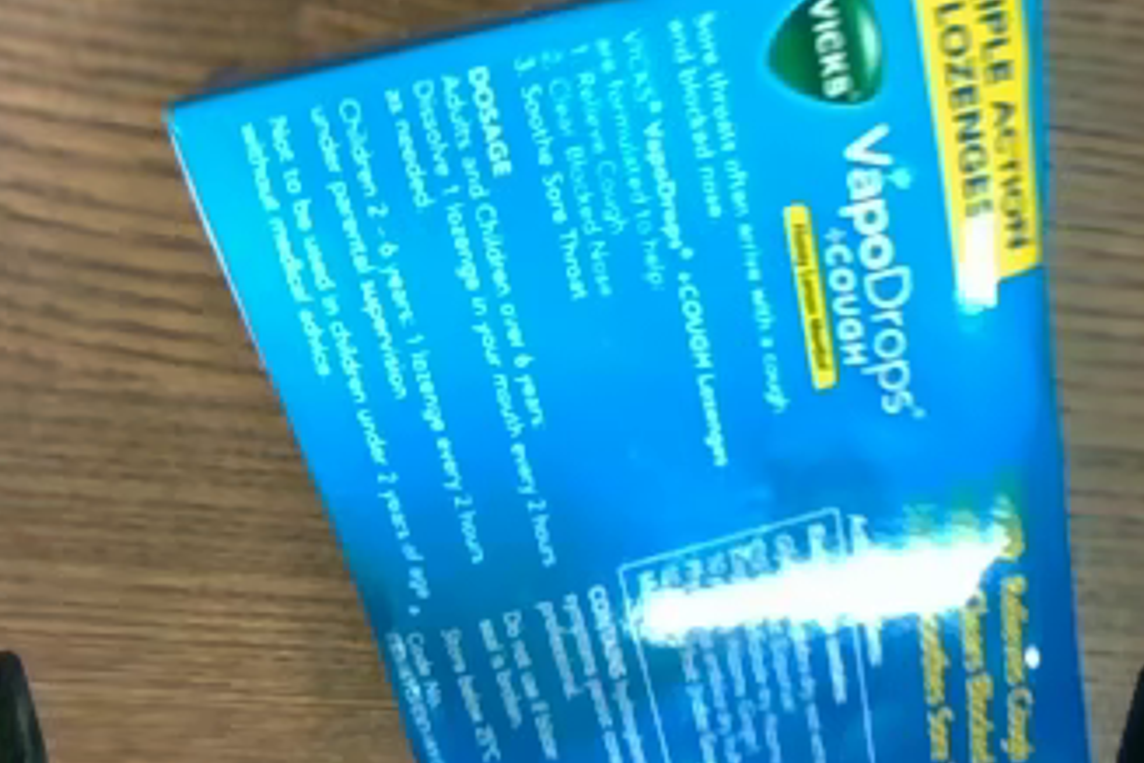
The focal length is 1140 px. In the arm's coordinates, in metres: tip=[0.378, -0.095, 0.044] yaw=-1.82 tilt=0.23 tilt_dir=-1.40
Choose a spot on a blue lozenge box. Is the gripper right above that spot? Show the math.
Blue lozenge box: at (627, 229)
Spot straight below the gripper: (567, 575)
Gap right in the picture ≈ 0.006 m
Gap up in the picture ≈ 0.037 m
Picture right, in the arm's axes = (cos(yaw), sin(yaw)) = (cos(-1.82), sin(-1.82)) = (-0.247, -0.969)
Picture up, in the arm's axes = (-sin(yaw), cos(yaw)) = (0.969, -0.247)
Move = gap right × picture right + gap up × picture up = 0.006 × (-0.247, -0.969) + 0.037 × (0.969, -0.247) = (0.034, -0.015) m
New position = tip + move = (0.378, -0.095) + (0.034, -0.015) = (0.412, -0.110) m
Distance to move = √(0.034² + (-0.015)²) = 0.037 m
Lined up (within 0.02 m)? 0.037 ≥ 0.02, so no
